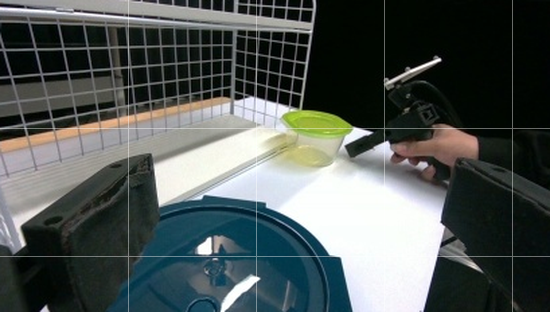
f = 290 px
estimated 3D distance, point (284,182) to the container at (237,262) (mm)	226
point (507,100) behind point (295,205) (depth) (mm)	443
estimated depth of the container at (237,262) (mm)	177
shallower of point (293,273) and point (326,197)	point (293,273)
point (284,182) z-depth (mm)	397
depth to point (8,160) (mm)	347
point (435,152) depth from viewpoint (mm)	398
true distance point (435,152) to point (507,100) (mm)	592
